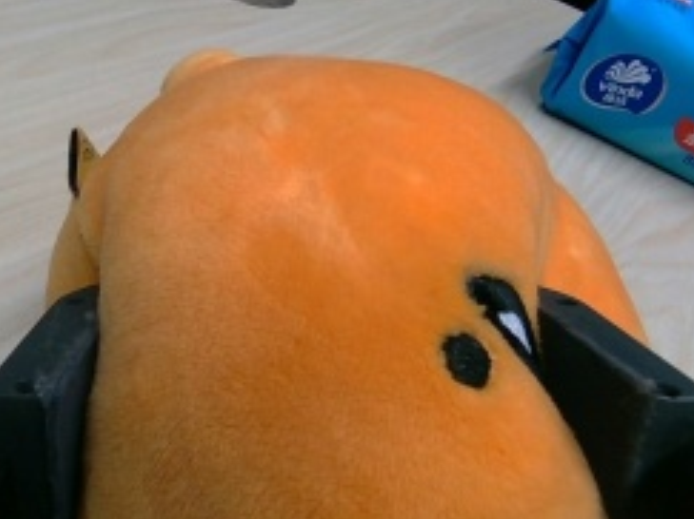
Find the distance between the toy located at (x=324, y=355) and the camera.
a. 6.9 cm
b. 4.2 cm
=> a. 6.9 cm
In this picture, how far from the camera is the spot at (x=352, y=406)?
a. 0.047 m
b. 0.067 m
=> b. 0.067 m
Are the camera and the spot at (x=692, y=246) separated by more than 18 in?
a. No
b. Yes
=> a. No
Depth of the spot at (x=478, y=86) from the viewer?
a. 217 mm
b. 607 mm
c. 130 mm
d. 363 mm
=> d. 363 mm
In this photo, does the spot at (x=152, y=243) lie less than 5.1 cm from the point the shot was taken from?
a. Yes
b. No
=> b. No
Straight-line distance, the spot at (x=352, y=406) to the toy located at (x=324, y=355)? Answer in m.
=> 0.007 m
